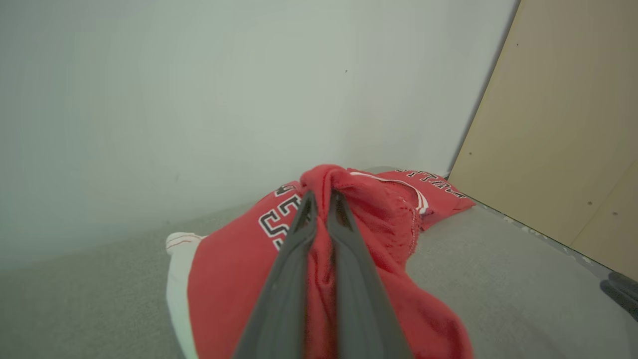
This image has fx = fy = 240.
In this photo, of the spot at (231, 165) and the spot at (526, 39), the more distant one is the spot at (526, 39).
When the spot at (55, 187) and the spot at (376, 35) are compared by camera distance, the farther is the spot at (376, 35).
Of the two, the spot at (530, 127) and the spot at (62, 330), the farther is the spot at (530, 127).
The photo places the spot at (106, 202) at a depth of 37.9 cm.
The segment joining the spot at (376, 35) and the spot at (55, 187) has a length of 69.2 cm.
